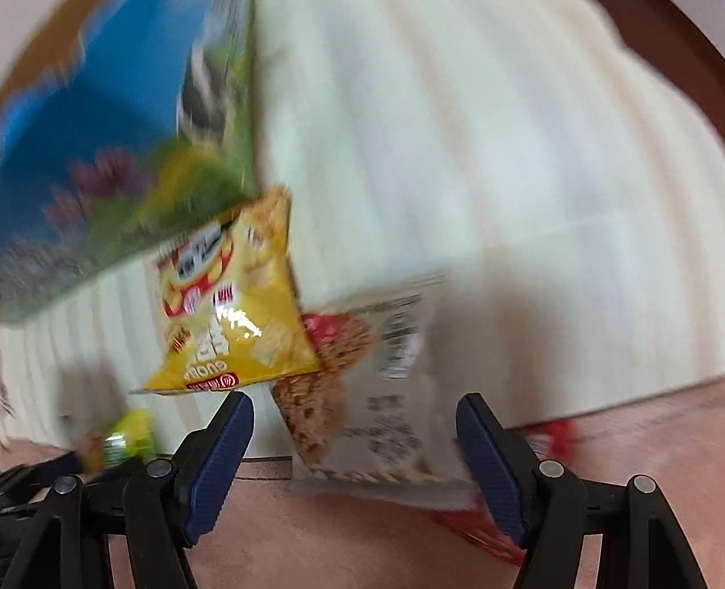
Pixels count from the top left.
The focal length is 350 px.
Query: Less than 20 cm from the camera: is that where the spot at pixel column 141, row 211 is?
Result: yes
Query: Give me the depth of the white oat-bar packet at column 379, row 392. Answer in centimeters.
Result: ~11.7 cm
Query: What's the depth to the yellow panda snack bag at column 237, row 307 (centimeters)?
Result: ~13.5 cm
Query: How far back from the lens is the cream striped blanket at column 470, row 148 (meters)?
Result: ~0.120 m
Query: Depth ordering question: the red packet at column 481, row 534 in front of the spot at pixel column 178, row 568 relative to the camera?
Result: no
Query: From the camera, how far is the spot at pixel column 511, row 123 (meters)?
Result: ~0.115 m
